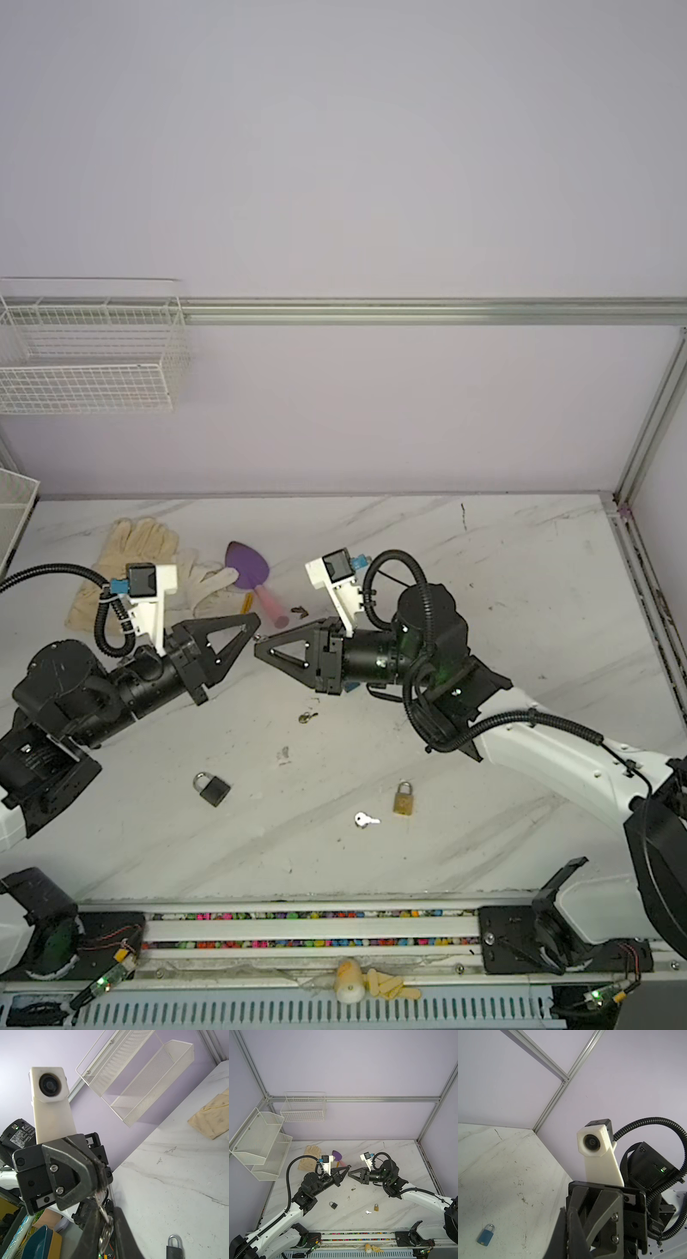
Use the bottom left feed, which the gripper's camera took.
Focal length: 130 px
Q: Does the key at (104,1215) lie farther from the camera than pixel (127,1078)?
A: no
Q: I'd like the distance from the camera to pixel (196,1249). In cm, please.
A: Its depth is about 27.8 cm.
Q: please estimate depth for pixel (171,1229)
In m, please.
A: Approximately 0.331 m.
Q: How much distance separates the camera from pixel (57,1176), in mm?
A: Looks like 121 mm.
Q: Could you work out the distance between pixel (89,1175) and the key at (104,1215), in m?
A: They're about 0.026 m apart.
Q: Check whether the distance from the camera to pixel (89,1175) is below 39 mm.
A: no
